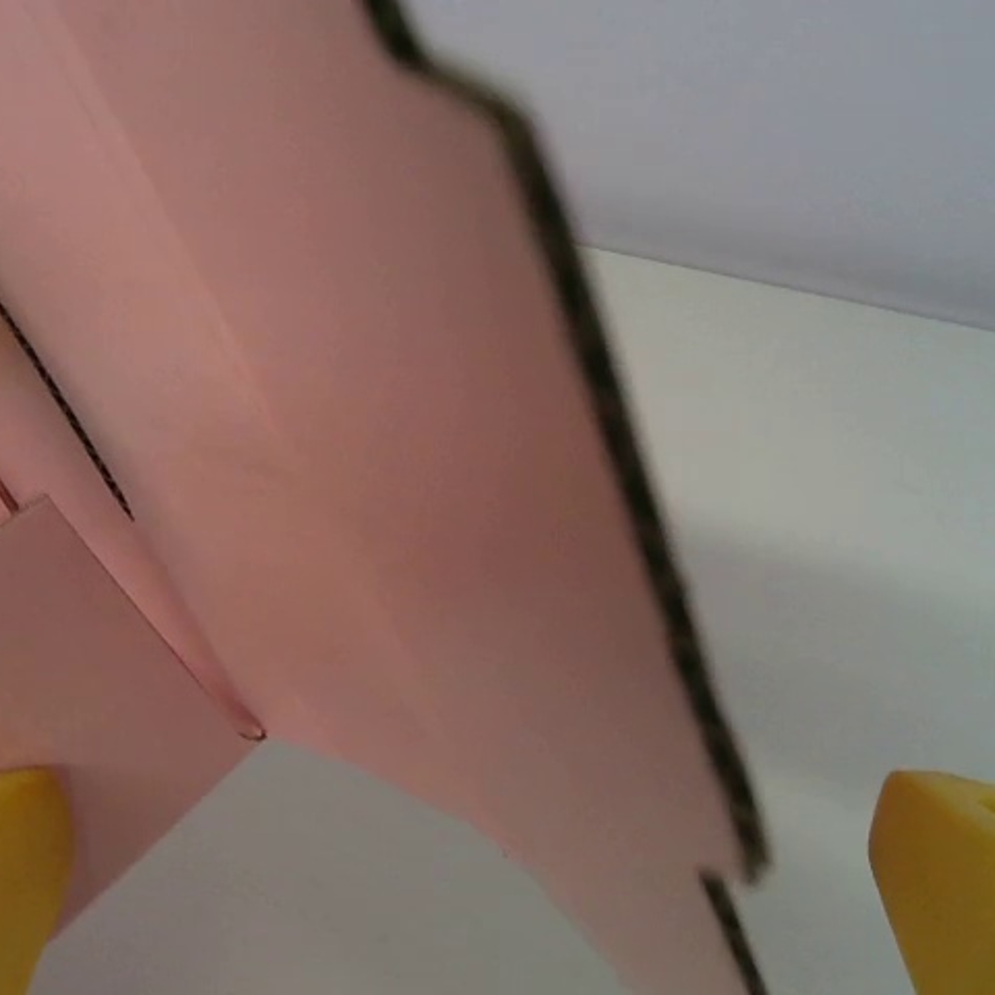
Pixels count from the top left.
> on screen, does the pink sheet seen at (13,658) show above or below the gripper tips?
above
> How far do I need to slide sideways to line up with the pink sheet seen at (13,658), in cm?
5.1 cm left
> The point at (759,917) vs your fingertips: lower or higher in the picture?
lower
